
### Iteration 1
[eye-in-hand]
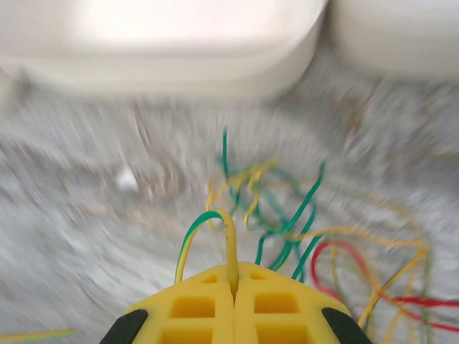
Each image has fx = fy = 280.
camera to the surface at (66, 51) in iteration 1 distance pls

Approximately 0.272 m.

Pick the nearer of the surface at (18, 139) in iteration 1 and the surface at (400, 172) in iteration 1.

Pretty sure it's the surface at (400, 172) in iteration 1.


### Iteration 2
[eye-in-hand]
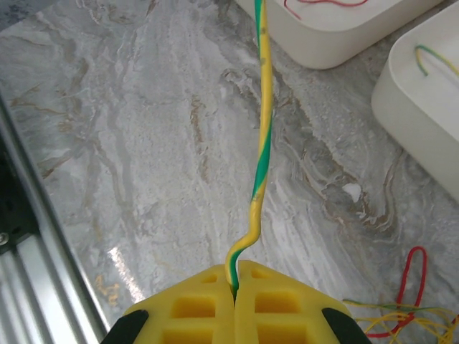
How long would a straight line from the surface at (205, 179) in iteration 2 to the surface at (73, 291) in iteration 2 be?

It's about 0.185 m.

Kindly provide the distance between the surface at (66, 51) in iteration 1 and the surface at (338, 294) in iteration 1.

~0.325 m

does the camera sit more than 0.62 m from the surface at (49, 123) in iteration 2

No.

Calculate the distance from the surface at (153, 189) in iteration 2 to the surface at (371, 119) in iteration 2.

About 0.274 m, straight-line.

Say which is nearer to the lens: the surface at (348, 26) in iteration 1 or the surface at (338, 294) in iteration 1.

The surface at (348, 26) in iteration 1, I think.

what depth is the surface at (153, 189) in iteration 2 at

0.329 m or so.

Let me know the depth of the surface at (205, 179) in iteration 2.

It's about 0.328 m away.

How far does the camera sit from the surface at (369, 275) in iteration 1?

I'd say 0.198 m.

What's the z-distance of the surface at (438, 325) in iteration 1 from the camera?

Somewhere near 0.185 m.

